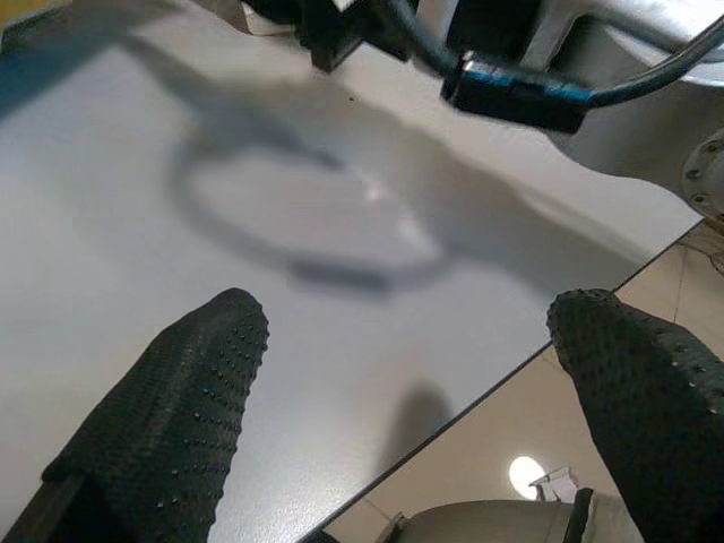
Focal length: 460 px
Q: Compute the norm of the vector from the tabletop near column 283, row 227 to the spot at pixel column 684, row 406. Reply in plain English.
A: In the real scene, the tabletop near column 283, row 227 and the spot at pixel column 684, row 406 are separated by 138 mm, point to point.
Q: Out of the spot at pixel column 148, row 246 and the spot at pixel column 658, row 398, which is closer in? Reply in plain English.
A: Checking the spot at pixel column 148, row 246 against the spot at pixel column 658, row 398, the one with less depth is the spot at pixel column 658, row 398.
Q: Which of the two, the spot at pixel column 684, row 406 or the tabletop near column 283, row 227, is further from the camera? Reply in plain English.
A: Comparing how far the spot at pixel column 684, row 406 and the tabletop near column 283, row 227 are from the camera, the farther is the tabletop near column 283, row 227.
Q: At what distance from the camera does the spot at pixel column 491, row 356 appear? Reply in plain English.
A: Measured from the camera, the spot at pixel column 491, row 356 is 158 mm away.
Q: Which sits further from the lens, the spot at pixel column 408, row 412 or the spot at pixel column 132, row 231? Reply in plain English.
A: Between the spot at pixel column 408, row 412 and the spot at pixel column 132, row 231, the one that lies farther from the camera is the spot at pixel column 132, row 231.
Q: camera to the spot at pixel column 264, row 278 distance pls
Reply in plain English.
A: Along the camera's viewing axis, the spot at pixel column 264, row 278 is 158 mm out.
